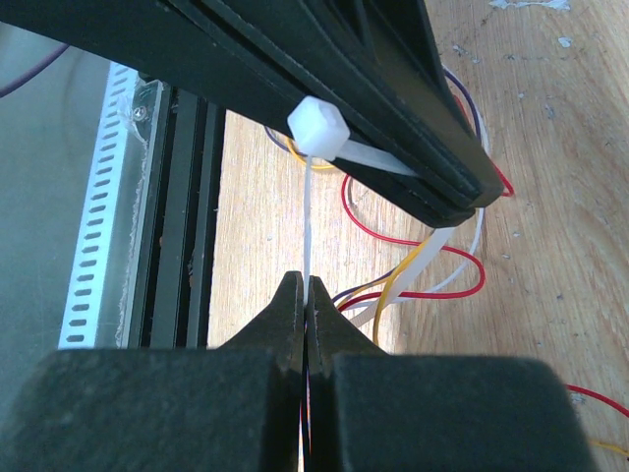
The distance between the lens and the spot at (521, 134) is 18.9 centimeters.
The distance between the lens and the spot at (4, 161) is 37.1 centimeters.
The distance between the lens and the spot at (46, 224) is 32.1 centimeters.
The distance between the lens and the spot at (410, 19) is 8.9 centimeters.
